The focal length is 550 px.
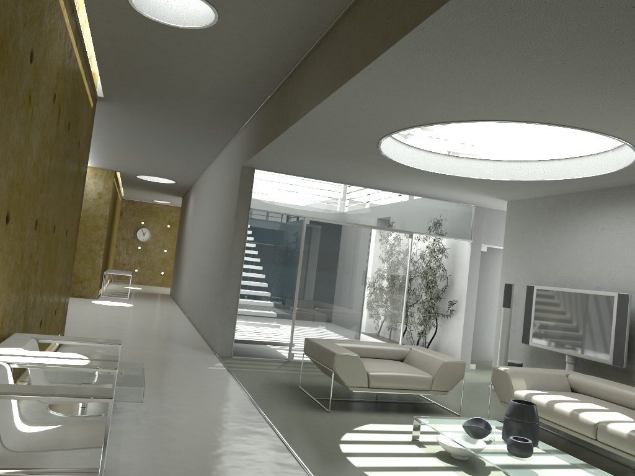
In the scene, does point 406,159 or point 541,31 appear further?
point 406,159

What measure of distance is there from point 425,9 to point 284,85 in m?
3.12

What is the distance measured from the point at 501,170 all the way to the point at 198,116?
4.14 metres

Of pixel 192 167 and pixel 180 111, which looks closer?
pixel 180 111

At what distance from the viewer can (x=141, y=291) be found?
18236 mm

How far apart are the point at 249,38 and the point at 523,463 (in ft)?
13.1

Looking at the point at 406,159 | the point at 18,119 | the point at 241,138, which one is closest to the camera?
the point at 18,119

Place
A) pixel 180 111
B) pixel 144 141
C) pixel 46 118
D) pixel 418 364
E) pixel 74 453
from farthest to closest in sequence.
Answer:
pixel 144 141, pixel 180 111, pixel 418 364, pixel 46 118, pixel 74 453

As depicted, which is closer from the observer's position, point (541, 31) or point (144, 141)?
point (541, 31)

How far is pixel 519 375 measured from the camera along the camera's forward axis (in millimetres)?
5473

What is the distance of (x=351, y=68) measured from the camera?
388cm

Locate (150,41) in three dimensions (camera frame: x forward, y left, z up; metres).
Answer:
(5.16, 1.56, 1.85)

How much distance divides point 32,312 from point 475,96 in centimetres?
395

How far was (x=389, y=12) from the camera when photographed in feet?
11.0

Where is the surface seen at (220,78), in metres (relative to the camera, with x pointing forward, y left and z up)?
(5.99, 1.06, 1.74)

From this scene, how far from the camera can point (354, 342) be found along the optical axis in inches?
245

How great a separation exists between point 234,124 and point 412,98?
4293 mm

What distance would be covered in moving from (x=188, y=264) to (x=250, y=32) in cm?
942

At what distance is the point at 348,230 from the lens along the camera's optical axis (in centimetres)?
829

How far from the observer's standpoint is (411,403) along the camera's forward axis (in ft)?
20.0

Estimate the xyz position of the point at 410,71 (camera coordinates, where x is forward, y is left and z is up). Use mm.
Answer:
(3597, -606, 1089)

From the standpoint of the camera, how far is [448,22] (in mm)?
2867

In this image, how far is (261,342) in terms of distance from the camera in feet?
25.9
